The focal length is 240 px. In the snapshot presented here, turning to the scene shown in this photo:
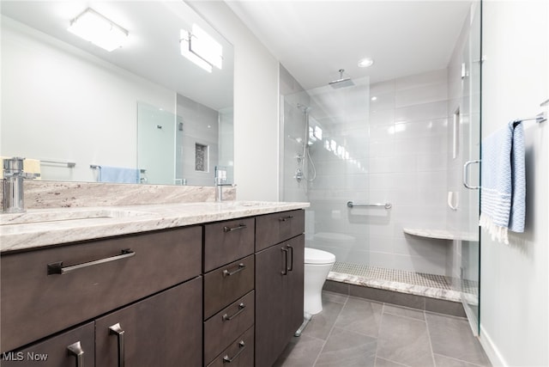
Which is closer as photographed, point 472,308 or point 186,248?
point 186,248

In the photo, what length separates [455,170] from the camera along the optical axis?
7.73 feet

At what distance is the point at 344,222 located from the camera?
2812mm

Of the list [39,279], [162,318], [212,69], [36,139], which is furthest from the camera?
[212,69]

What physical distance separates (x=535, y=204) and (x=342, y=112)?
6.66 feet

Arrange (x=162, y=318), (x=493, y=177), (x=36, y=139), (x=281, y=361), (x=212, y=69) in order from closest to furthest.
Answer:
1. (x=162, y=318)
2. (x=36, y=139)
3. (x=493, y=177)
4. (x=281, y=361)
5. (x=212, y=69)

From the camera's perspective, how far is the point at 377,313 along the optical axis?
205 centimetres

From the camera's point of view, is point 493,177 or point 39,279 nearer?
point 39,279

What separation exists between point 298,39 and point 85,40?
174cm

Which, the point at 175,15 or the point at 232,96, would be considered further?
the point at 232,96

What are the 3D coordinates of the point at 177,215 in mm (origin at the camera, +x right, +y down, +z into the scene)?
(-306, 101, 777)

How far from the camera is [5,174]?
0.76 m

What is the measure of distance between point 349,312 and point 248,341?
4.19 ft

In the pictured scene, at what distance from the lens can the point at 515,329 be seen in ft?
3.79

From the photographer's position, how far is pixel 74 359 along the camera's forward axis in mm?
511

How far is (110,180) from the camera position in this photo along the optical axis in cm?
114

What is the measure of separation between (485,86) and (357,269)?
2.01 metres

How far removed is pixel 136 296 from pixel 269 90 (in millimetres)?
2254

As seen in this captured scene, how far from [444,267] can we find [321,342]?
6.24 feet

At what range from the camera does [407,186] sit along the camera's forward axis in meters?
2.90

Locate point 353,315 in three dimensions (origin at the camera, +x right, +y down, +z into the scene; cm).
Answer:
(65, 108, 202)

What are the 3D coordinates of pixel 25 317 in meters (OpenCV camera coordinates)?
(-0.45, 0.24, 0.45)

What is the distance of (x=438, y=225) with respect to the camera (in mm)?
2746
